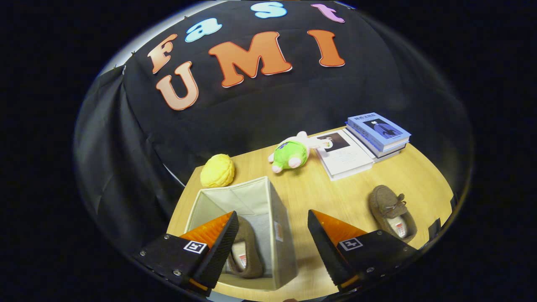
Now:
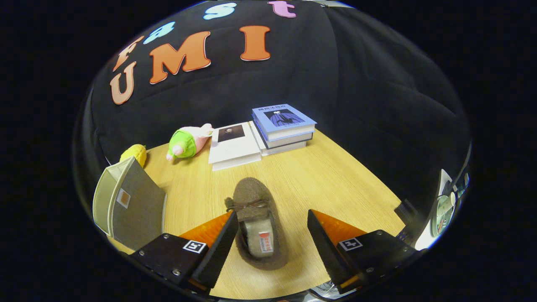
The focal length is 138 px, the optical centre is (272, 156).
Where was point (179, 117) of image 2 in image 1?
[261, 124]
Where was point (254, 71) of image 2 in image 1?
[335, 77]
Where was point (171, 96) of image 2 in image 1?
[252, 102]
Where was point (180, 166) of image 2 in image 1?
[287, 177]
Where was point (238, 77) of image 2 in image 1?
[321, 84]
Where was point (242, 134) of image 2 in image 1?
[346, 143]
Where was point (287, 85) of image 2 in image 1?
[363, 92]
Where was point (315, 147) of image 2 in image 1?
[404, 155]
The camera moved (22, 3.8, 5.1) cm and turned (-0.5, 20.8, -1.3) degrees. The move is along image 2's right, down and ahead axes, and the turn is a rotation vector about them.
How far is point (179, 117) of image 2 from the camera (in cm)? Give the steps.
Same point in image 1: (261, 124)
Lens distortion: too large to triangulate
Depth ≈ 61.0 cm
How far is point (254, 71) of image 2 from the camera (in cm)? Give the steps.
Same point in image 1: (335, 77)
Lens distortion: too large to triangulate
Depth ≈ 59.0 cm
